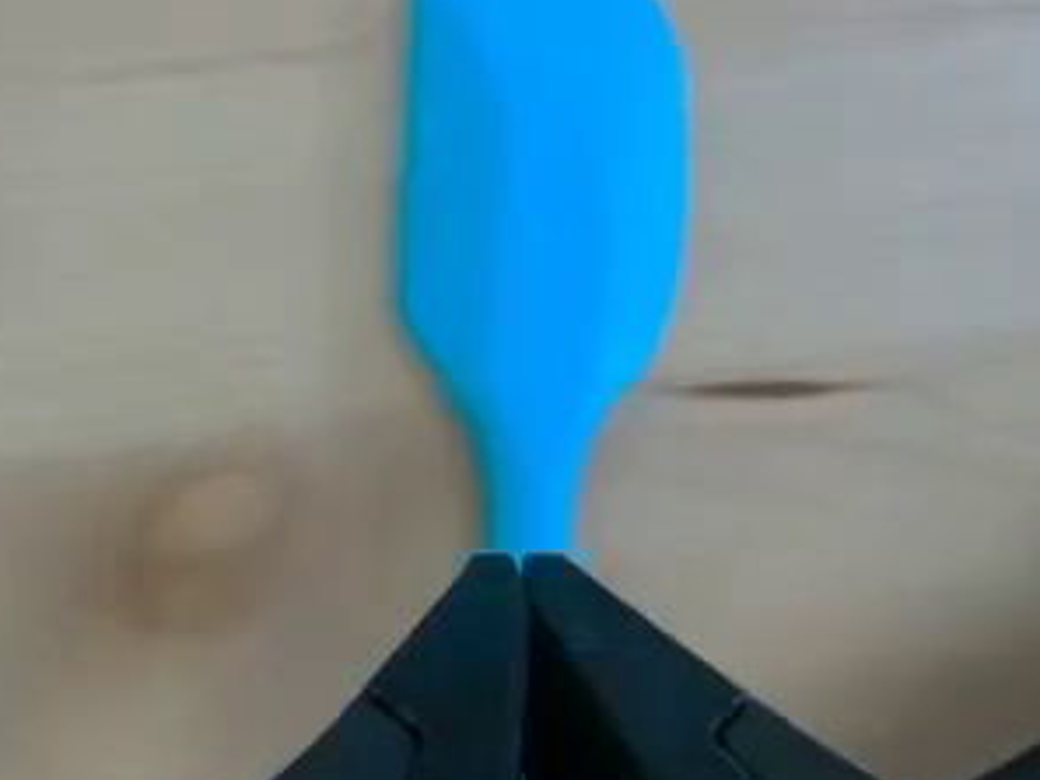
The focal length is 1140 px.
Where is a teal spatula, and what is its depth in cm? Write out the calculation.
Location: (541, 260)
Opposite edges: (402, 241), (681, 257)
Size in pixels = sqrt((681 - 402)**2 + (257 - 241)**2) = 279 px
Actual size ~ 4.0 cm
Depth = focal length * actual size / size in pixels = 1140 * 4.0 / 279 = 16.3 cm
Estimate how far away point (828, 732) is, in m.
0.166
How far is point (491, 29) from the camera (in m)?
0.155
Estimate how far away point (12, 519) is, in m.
0.146
